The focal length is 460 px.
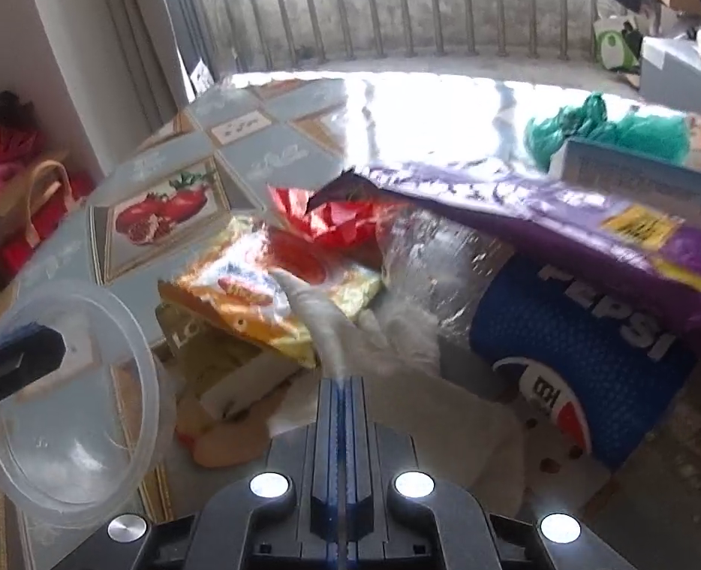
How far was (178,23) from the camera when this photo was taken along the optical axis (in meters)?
1.454

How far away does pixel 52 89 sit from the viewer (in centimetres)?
92.8

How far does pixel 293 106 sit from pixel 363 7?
184.1cm

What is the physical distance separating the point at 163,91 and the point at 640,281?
53.55 inches

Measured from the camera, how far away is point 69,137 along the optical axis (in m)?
1.024

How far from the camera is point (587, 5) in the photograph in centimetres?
161.8

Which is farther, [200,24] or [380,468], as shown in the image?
[200,24]

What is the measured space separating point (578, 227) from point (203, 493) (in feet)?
0.607

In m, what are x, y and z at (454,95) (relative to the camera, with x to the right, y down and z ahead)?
(0.107, -0.195, 0.442)

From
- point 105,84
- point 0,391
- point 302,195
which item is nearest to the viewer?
point 0,391

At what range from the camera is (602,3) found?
5.109 feet

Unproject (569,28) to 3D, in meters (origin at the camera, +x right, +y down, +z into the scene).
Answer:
(1.013, -1.184, 1.729)

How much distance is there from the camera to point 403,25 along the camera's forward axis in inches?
77.37

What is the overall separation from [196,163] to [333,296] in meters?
0.270

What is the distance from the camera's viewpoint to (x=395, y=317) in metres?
0.236

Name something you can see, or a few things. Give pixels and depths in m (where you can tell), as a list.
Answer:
- purple wrapper (560, 216): 0.132 m
- crumpled white tissue (327, 329)
- orange snack bag (252, 291): 0.211 m
- Pepsi bottle (582, 344): 0.146 m

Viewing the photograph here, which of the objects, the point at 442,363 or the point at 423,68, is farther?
the point at 423,68

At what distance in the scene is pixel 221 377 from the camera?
0.665ft
